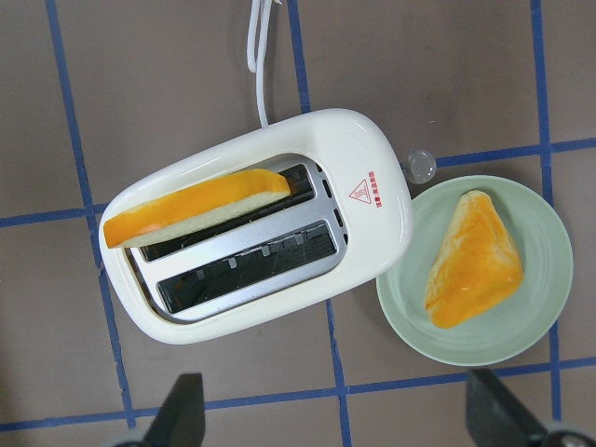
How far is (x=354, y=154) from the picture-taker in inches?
11.38

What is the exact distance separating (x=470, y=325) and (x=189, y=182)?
1.114 feet

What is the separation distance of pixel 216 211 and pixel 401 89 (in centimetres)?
28.0

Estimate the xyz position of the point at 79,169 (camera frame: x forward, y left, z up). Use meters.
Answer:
(0.460, 0.234, 0.057)

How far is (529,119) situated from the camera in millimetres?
439

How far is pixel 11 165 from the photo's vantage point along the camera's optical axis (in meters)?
0.461

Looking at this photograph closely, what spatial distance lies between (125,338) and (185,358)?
0.072 metres

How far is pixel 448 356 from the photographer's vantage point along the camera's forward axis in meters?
0.460

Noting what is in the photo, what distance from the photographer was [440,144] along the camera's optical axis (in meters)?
0.445

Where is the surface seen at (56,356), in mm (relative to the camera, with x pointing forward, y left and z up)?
(496, 280, -153)

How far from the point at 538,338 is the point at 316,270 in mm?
289

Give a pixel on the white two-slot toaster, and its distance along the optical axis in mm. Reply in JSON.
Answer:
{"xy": [372, 233], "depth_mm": 298}

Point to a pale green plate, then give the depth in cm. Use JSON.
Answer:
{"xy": [540, 335], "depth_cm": 44.8}

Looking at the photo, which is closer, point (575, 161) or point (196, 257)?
point (196, 257)

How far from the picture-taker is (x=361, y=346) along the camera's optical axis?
47.9cm

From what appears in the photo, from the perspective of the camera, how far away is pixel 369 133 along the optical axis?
0.291 meters

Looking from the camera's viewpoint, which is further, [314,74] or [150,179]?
[314,74]

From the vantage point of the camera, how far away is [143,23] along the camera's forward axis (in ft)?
1.426

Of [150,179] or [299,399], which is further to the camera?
[299,399]
